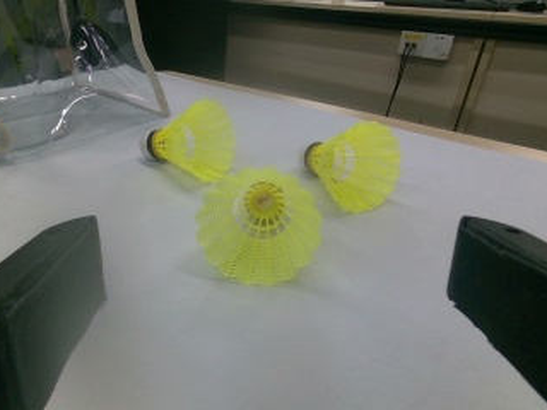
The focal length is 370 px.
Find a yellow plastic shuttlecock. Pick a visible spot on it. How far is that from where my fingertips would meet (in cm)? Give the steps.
Where the fingertips would meet: at (271, 226), depth: about 11.2 cm
Yellow plastic shuttlecock: at (258, 217), depth: about 24.2 cm
Ahead = object depth - fingertip depth = 24.2 - 11.2 = 13.0 cm
Right of the fingertips: about 0.2 cm
Down from the fingertips: about 0.2 cm
Distance = sqrt(ahead^2 + right^2 + down^2) = sqrt(13.0^2 + 0.2^2 + 0.2^2) = 13.0 cm
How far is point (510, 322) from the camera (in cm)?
7.5
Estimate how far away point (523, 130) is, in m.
1.263
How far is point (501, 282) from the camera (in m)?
0.076
